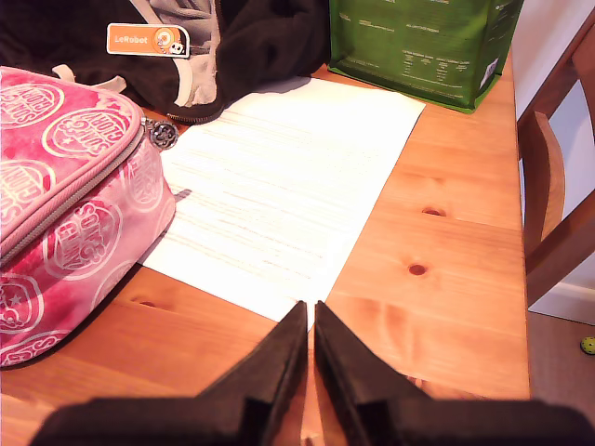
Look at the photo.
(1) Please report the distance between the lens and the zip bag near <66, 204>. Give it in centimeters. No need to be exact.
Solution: Approximately 24cm.
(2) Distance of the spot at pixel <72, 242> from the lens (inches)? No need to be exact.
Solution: Close to 10in.
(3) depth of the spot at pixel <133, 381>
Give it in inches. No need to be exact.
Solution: The camera is 10in from the spot at pixel <133, 381>.
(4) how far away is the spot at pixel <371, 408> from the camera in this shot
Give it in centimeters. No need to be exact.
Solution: Around 6cm.
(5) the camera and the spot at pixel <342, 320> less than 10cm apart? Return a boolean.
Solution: false
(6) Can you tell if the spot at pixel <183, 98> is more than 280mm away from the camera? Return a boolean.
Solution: true
